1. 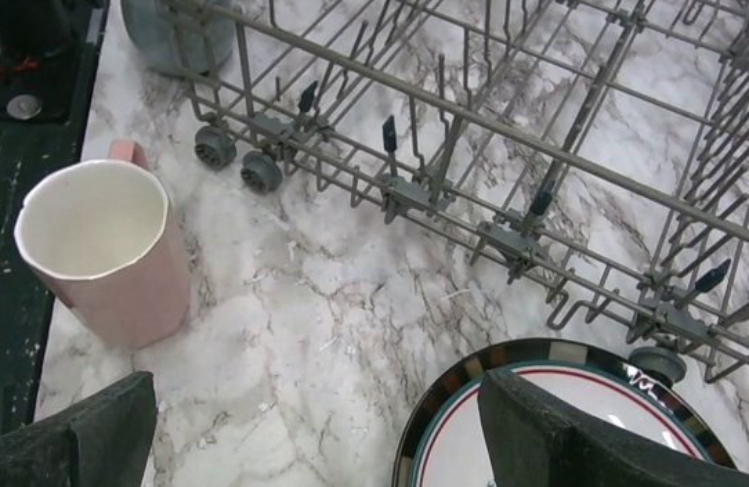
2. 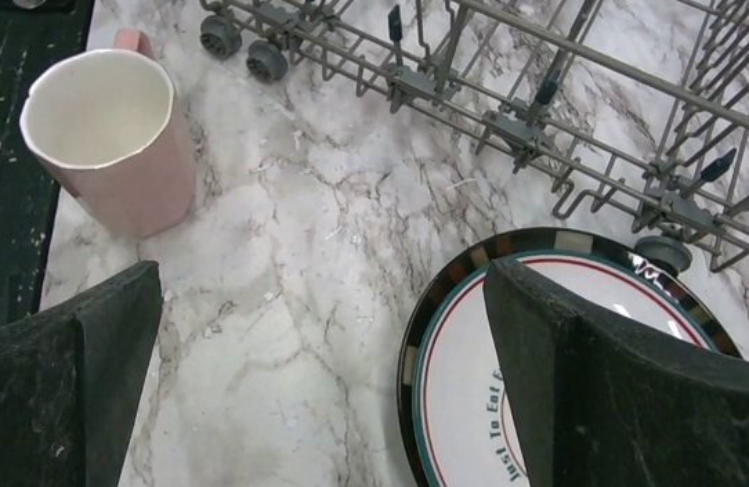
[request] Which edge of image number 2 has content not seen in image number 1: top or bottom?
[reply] Bottom
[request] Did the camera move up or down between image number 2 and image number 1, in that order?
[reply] Up
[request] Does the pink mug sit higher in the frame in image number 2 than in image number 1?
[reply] Yes
